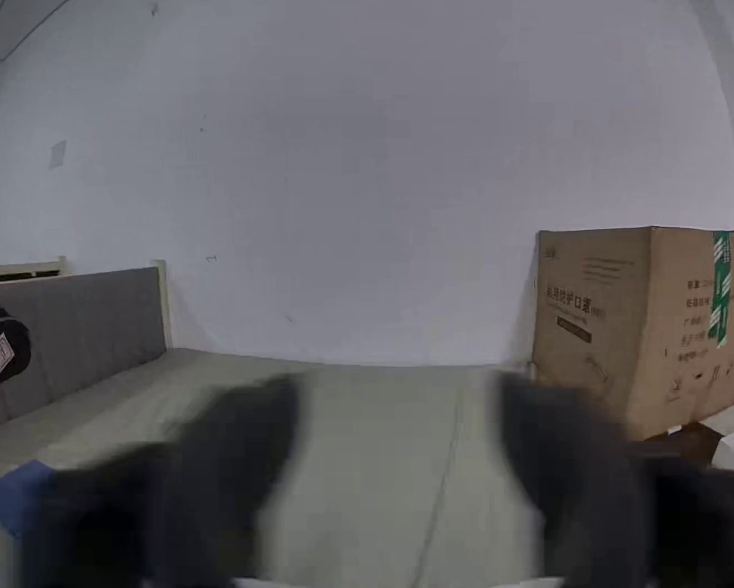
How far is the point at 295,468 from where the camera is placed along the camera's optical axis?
58.3 centimetres

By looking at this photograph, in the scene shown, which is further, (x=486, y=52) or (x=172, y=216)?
(x=172, y=216)

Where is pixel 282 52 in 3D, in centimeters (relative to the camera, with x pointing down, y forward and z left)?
(-97.1, 101.1, 37.6)

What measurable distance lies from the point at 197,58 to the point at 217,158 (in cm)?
56.4

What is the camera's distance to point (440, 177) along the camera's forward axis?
1.032m

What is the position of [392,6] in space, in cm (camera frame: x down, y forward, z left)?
(-116.7, 92.3, -8.0)

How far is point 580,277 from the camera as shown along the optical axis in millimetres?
740

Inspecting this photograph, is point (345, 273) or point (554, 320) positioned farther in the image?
point (345, 273)

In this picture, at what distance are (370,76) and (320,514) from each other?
4.286ft

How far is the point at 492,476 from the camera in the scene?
1.736 ft

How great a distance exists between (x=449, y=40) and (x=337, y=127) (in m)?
0.575

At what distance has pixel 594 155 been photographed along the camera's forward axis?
91.6cm

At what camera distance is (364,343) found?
1161 mm

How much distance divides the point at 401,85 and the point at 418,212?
1.613 ft

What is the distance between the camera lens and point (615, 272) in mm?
568

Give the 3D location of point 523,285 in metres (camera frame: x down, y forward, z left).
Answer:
(-0.019, 1.061, -0.569)

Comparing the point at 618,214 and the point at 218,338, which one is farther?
the point at 218,338

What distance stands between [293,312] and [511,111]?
1119mm

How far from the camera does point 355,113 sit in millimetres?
1026

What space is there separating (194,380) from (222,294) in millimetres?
382

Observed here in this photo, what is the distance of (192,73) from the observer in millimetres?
1068
